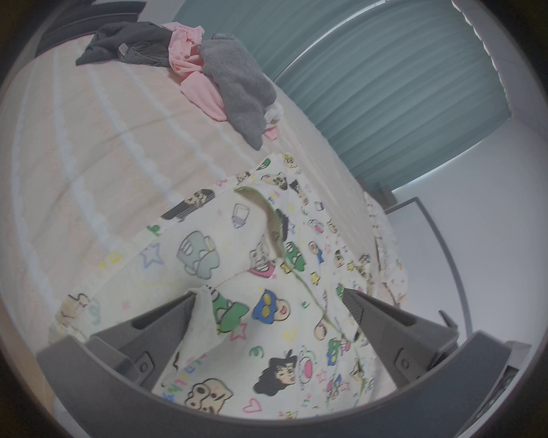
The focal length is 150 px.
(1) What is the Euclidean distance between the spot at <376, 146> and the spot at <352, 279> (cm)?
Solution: about 144.4cm
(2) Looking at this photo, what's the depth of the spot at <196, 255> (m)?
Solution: about 0.130m
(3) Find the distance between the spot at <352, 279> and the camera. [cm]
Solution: about 33.8cm
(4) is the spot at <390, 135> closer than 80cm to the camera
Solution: no
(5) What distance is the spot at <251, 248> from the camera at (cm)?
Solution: about 16.8cm
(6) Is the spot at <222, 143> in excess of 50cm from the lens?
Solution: no
